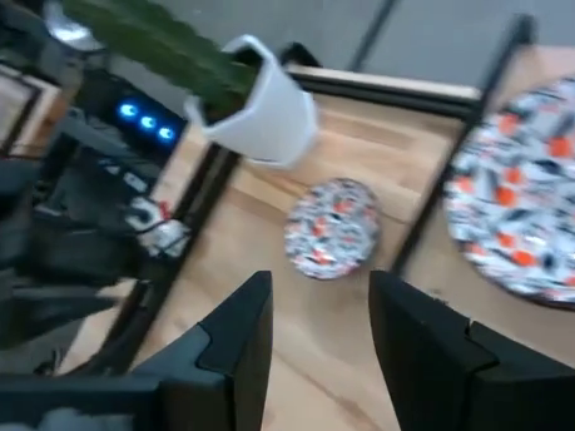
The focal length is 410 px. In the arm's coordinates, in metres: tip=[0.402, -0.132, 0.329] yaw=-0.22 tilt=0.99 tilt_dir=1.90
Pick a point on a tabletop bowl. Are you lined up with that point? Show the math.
Tabletop bowl: at (330, 228)
Spot straight below the gripper: (548, 378)
Offset right in the picture ≈ -0.195 m
Offset up in the picture ≈ 0.185 m
Picture right, in the arm's axes = (cos(yaw), sin(yaw)) = (cos(-0.22), sin(-0.22)) = (0.976, -0.218)
Picture up, in the arm's axes = (-sin(yaw), cos(yaw)) = (0.218, 0.976)
Move = offset right × picture right + offset up × picture up = -0.195 × (0.976, -0.218) + 0.185 × (0.218, 0.976) = (-0.150, 0.223) m
New position = tip + move = (0.402, -0.132) + (-0.150, 0.223) = (0.252, 0.091) m
Distance to move = √((-0.150)² + 0.223²) = 0.269 m
Lined up (within 0.02 m)? 0.269 ≥ 0.02, so no
